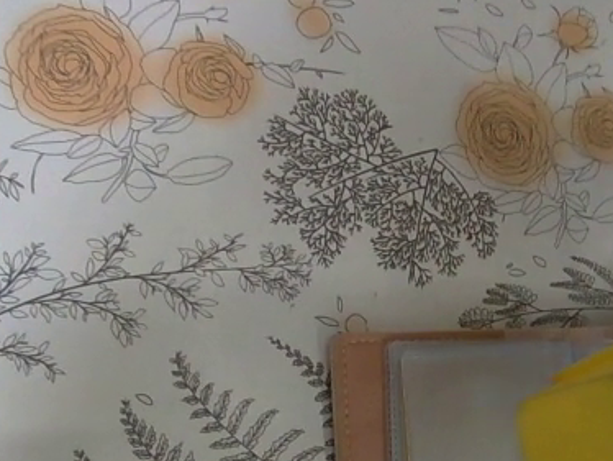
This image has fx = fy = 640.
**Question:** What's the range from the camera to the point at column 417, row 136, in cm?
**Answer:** About 22.3 centimetres.

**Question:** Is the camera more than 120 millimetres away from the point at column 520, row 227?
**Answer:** Yes.

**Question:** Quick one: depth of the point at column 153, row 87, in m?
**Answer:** About 0.198 metres.

